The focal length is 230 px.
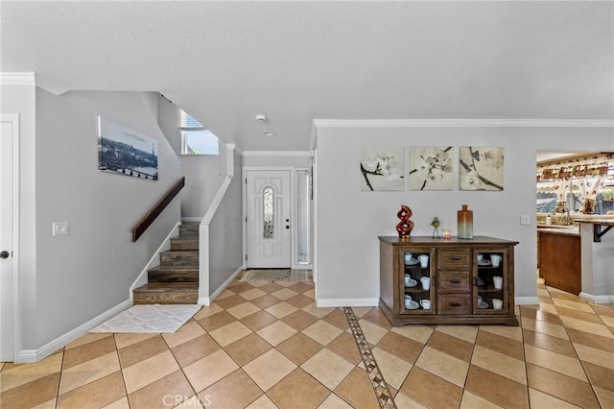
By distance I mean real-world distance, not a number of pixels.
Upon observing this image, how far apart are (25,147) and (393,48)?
9.64ft

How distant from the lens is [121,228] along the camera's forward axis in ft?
9.06

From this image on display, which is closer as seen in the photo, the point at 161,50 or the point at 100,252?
the point at 161,50

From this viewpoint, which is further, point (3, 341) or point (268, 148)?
point (268, 148)

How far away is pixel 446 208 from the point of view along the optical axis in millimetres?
2910

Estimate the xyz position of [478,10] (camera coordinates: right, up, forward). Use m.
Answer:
(0.89, 1.01, 1.20)

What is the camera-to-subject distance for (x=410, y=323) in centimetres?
240

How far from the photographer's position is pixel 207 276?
9.76 ft

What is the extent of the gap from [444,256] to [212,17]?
2.75 metres

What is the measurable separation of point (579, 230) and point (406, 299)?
2.75m

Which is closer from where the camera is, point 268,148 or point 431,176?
point 431,176

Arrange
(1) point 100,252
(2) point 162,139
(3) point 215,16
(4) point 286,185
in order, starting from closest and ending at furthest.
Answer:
(3) point 215,16
(1) point 100,252
(2) point 162,139
(4) point 286,185

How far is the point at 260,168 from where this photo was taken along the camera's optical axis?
4.43 meters

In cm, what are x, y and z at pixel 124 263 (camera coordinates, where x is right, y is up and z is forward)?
(-223, -72, 281)

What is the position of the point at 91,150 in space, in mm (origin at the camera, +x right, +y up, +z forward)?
(-2220, 559, 2377)

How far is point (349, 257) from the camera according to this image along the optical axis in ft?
9.49

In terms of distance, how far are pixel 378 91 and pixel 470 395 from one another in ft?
7.89

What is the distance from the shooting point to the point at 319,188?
2873mm

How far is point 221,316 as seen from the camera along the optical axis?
8.66 feet

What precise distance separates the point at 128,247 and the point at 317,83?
2.94 m

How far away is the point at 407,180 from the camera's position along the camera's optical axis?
9.52 feet

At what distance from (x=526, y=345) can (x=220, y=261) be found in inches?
138

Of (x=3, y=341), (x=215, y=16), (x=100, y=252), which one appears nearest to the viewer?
(x=215, y=16)
